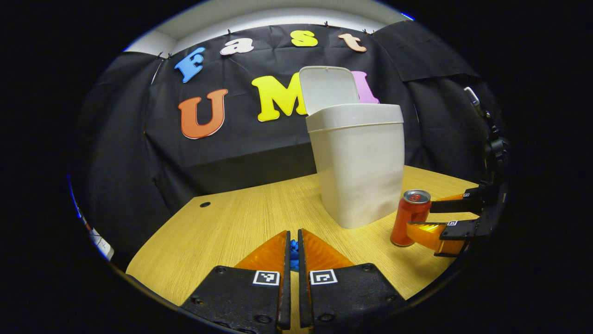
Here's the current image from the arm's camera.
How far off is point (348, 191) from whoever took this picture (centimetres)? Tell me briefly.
Looks like 25.5cm.
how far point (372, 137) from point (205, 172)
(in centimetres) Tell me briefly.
My estimate is 69.6cm.
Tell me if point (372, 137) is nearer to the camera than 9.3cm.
nope
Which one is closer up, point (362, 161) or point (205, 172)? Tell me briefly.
Point (362, 161), by the look of it.
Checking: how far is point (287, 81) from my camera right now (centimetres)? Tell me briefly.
It's 64.1cm away.
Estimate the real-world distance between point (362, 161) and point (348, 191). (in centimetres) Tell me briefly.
roughly 6.7cm
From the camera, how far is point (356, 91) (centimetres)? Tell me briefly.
Its depth is about 37.2cm.
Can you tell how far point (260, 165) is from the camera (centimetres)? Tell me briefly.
Close to 66.9cm.
